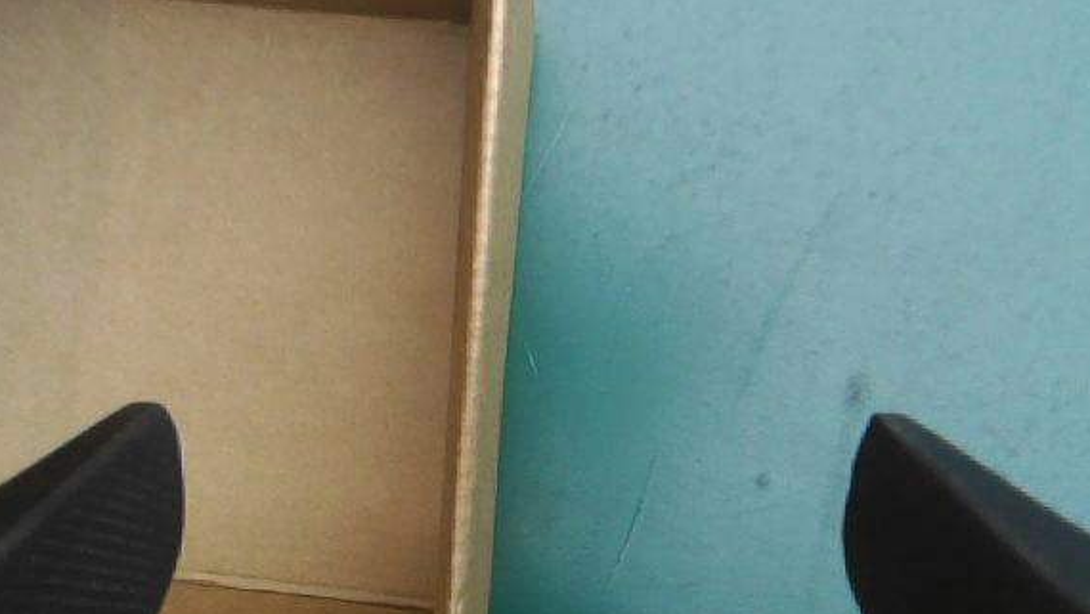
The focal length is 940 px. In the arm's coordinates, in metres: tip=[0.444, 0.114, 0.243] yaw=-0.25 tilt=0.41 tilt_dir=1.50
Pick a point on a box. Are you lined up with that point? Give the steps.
Box: pixel (213, 117)
Where the gripper would land: (549, 357)
Gap right in the picture ~ -0.103 m
Gap up in the picture ~ 0.070 m
Picture right, in the arm's axes = (cos(yaw), sin(yaw)) = (cos(-0.25), sin(-0.25)) = (0.969, -0.247)
Picture up, in the arm's axes = (-sin(yaw), cos(yaw)) = (0.247, 0.969)
Move = gap right * picture right + gap up * picture up = -0.103 * (0.969, -0.247) + 0.070 * (0.247, 0.969) = (-0.083, 0.093) m
Target = tip + move = (0.444, 0.114) + (-0.083, 0.093) = (0.361, 0.207) m
Distance to move = sqrt((-0.083)**2 + 0.093**2) = 0.125 m
Lined up (within 0.02 m)? 0.125 >= 0.02, so no
